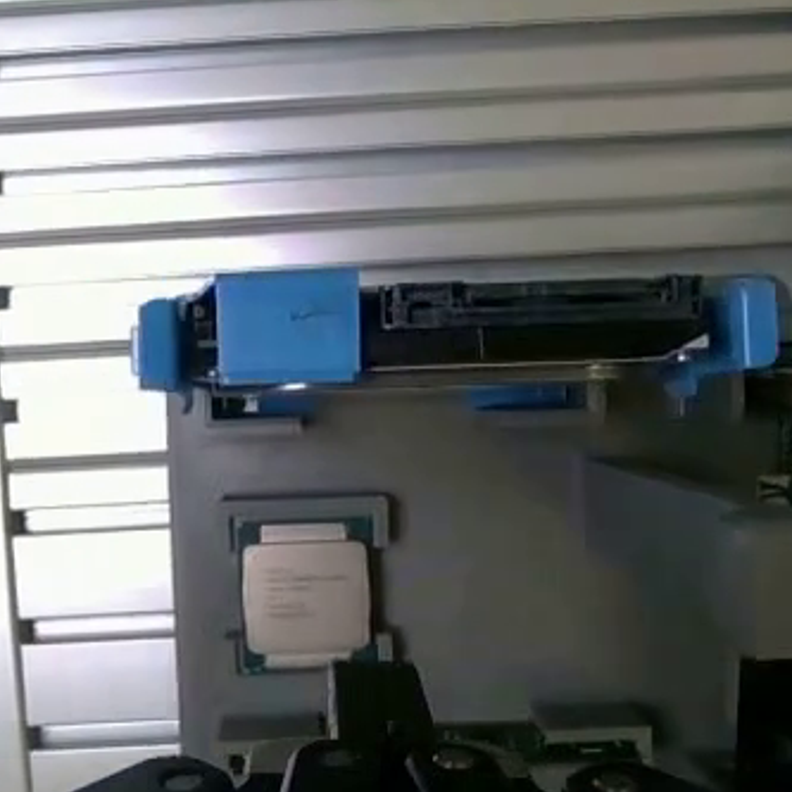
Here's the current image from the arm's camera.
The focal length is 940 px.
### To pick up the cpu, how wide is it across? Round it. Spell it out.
Four centimetres.

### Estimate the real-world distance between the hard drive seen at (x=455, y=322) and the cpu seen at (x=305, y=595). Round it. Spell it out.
Sixteen centimetres.

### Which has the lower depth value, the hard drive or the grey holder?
The hard drive.

